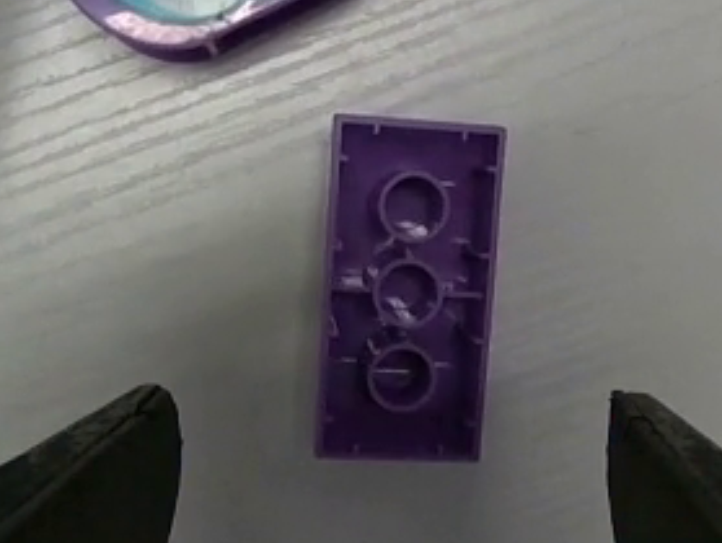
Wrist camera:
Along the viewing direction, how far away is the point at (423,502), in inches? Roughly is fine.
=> 9 inches
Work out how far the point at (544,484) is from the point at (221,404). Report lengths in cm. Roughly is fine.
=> 7 centimeters
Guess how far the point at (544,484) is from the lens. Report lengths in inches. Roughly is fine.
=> 9 inches
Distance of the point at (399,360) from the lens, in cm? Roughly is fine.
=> 19 centimeters
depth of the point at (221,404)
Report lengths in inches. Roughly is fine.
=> 8 inches
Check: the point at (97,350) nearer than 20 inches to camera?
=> Yes
